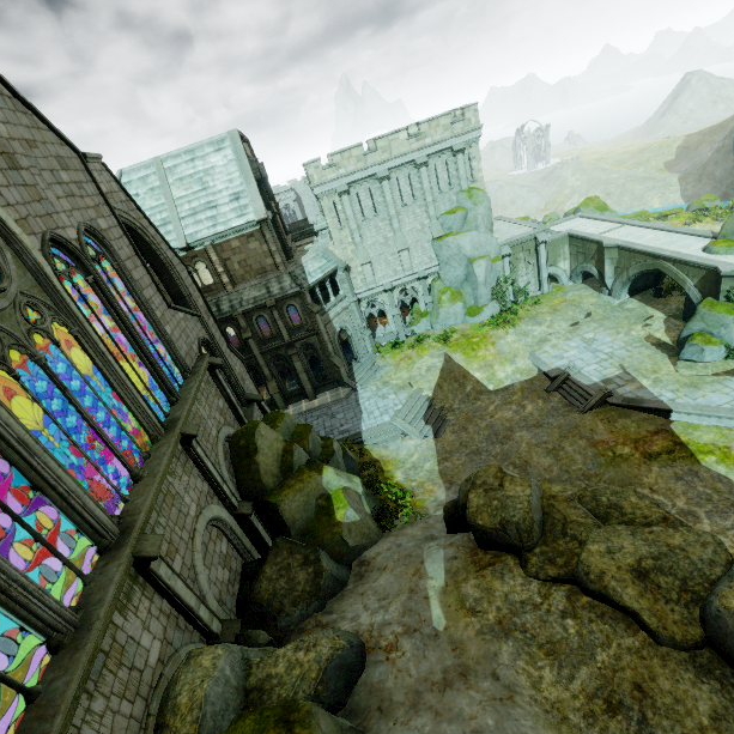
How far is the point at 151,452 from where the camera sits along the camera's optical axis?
41.2ft

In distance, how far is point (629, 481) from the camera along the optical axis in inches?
793

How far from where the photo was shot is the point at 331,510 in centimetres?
1668

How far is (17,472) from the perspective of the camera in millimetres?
7966

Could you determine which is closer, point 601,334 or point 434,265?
point 601,334

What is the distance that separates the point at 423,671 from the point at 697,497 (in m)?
17.0

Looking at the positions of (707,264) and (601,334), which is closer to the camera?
(707,264)

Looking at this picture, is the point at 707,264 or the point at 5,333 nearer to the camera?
the point at 5,333

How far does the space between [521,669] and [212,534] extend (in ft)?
35.0

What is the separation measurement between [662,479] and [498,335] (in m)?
14.9

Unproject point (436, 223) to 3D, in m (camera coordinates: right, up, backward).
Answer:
(5.83, 12.15, -32.22)

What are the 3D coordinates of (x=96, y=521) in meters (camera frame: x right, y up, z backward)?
(-6.51, -3.70, -9.17)

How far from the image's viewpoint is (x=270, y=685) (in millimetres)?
9113

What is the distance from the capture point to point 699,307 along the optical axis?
2392 centimetres

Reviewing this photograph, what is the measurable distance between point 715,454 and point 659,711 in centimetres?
1653

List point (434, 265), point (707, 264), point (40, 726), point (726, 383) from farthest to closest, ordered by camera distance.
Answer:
point (434, 265) → point (707, 264) → point (726, 383) → point (40, 726)

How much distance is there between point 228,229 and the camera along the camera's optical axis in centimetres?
2718

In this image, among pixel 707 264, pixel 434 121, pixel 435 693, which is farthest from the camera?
pixel 434 121

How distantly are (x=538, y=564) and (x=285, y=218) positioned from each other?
242 ft

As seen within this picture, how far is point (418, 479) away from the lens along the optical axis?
2292 centimetres

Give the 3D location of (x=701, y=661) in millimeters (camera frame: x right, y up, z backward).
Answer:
(7267, -6404, -8550)

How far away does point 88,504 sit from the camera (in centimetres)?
899

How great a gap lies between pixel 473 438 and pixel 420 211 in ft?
62.2
